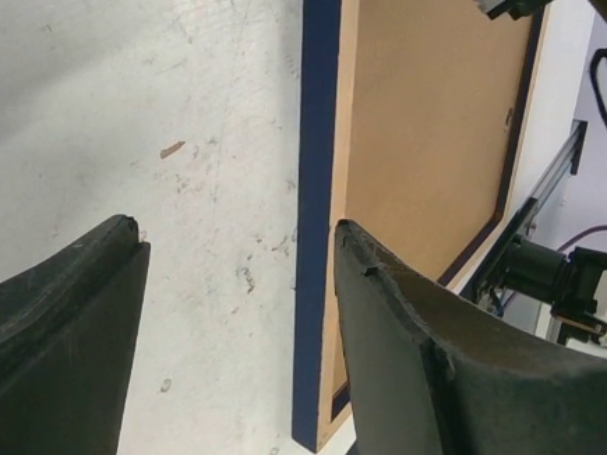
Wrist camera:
With the gripper as reference, the brown backing board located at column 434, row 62 sits to the right.
Counting only the direction the gripper points, the brown backing board is ahead of the jaw tips by 20.4 cm.
